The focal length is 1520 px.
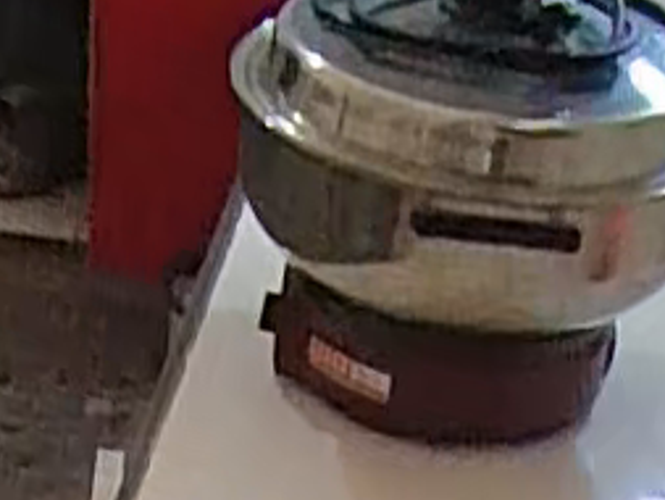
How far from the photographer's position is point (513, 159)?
91.4cm

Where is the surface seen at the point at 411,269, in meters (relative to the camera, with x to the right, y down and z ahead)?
(0.049, 0.012, 0.941)

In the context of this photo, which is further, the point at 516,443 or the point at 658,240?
the point at 516,443

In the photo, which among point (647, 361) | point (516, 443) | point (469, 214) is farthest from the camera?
point (647, 361)

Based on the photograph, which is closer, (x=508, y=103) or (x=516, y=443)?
(x=508, y=103)

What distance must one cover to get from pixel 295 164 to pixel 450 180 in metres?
0.116

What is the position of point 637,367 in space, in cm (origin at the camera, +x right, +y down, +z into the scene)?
(24.9, 9.5, 123.0)

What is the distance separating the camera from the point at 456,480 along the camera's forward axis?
3.385 ft

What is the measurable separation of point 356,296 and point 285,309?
0.100 meters

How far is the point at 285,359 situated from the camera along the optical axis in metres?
1.118

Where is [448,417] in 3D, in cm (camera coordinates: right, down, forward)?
(8.3, 11.9, 107.9)

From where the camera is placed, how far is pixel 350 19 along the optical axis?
92.2 centimetres

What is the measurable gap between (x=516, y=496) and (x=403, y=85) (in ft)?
0.959

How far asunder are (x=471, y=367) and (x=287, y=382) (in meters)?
0.168

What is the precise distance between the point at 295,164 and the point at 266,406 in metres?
0.241

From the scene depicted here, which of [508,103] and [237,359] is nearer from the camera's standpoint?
[508,103]

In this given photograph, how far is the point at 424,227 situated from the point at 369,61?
11.3 centimetres

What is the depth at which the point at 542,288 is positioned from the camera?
93.3cm

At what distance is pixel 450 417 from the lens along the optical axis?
1078 mm

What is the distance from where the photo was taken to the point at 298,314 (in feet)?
3.549

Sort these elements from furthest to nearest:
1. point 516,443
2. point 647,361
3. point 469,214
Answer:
1. point 647,361
2. point 516,443
3. point 469,214

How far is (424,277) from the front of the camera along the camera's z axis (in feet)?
3.081

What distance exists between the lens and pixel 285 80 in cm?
96.3
